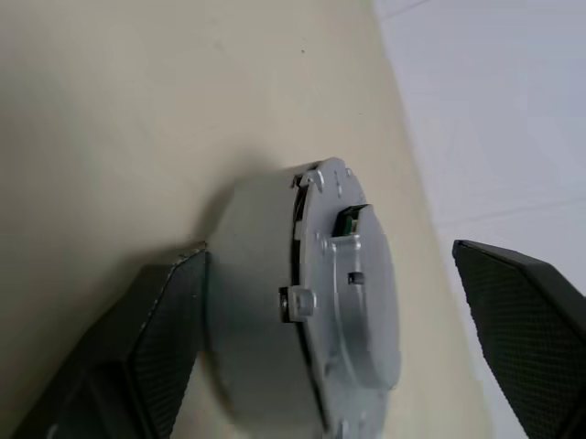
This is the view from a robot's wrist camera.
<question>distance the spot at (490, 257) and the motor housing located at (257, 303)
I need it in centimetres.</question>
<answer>approx. 6 centimetres</answer>
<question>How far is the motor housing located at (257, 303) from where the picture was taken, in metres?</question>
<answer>approx. 0.09 metres</answer>
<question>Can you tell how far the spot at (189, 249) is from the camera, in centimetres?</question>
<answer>approx. 9 centimetres</answer>
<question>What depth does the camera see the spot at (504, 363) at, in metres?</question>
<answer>approx. 0.08 metres</answer>
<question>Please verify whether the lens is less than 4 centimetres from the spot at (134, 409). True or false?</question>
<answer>false</answer>
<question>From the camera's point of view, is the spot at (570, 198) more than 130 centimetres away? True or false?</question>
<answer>false</answer>
